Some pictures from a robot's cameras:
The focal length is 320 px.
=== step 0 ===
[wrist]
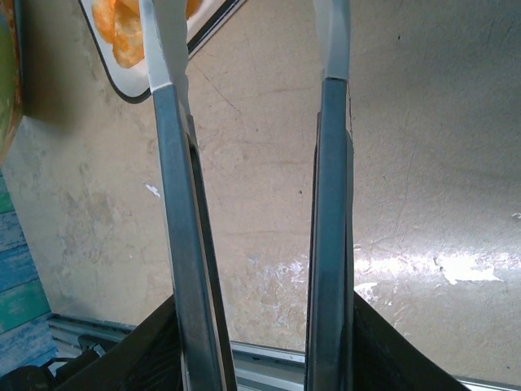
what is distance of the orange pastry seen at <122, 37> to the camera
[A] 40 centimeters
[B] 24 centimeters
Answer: B
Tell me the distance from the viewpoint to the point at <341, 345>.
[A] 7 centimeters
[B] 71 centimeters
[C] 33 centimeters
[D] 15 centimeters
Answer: A
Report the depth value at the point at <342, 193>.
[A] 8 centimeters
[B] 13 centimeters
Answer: A
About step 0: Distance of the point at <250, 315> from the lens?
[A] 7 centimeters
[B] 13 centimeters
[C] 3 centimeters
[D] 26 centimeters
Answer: D
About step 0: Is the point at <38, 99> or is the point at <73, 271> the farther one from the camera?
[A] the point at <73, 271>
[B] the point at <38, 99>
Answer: A
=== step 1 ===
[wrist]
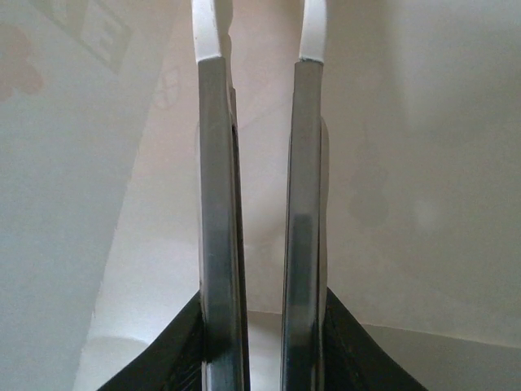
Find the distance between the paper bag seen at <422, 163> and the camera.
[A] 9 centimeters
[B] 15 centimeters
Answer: B
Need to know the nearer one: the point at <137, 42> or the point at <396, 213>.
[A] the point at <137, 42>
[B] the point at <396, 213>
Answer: B
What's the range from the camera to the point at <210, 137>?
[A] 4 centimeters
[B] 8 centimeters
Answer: B
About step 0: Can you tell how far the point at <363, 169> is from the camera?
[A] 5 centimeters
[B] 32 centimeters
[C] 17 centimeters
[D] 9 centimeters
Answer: C
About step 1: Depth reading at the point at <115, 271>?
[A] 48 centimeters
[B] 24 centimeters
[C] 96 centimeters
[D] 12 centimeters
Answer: B
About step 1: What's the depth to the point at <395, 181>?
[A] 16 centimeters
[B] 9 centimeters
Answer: A
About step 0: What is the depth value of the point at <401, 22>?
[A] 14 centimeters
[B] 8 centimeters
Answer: A
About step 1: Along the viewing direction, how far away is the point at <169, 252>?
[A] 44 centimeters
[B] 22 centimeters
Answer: B
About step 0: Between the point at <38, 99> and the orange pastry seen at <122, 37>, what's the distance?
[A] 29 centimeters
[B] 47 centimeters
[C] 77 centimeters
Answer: A
